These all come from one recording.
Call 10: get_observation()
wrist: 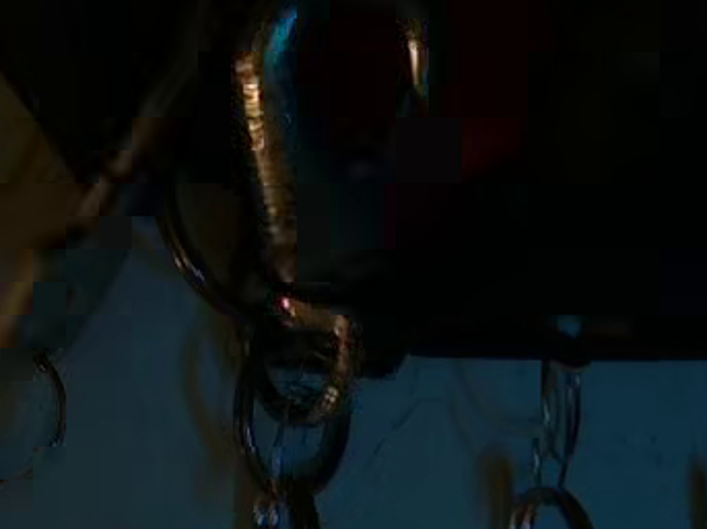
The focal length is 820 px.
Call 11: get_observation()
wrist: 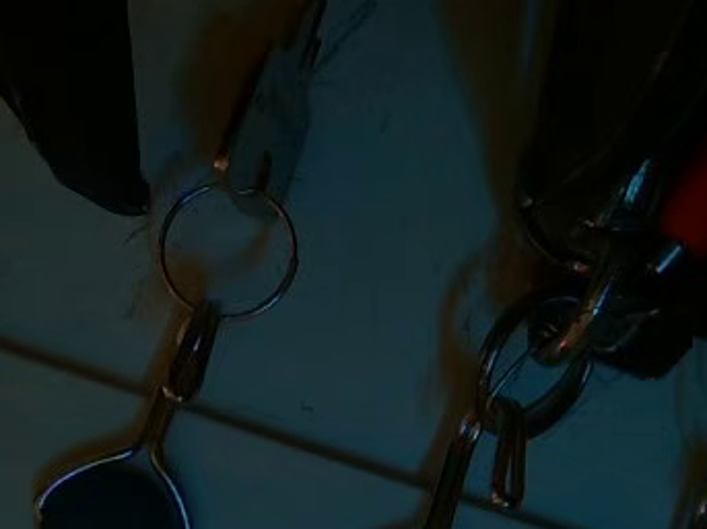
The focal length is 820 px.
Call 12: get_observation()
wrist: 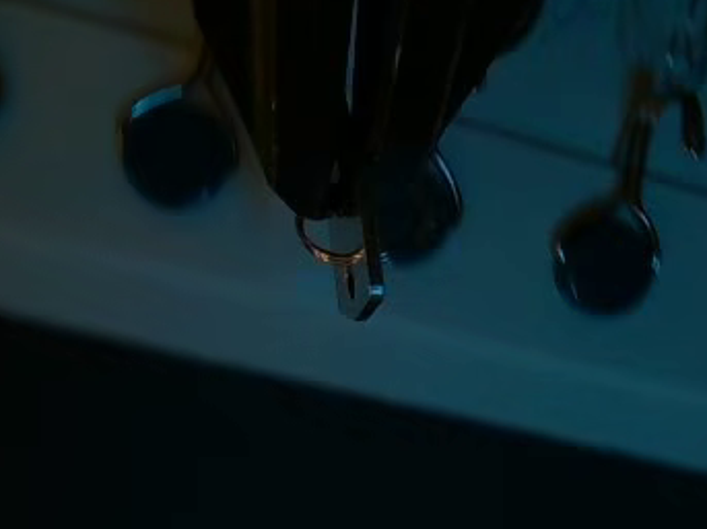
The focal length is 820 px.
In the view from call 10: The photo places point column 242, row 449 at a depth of 102 millimeters.
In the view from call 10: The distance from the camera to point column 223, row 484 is 101 millimeters.
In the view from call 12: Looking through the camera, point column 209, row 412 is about 149 millimeters away.
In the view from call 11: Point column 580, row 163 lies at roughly 95 millimeters from the camera.
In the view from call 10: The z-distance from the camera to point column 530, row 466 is 121 millimeters.
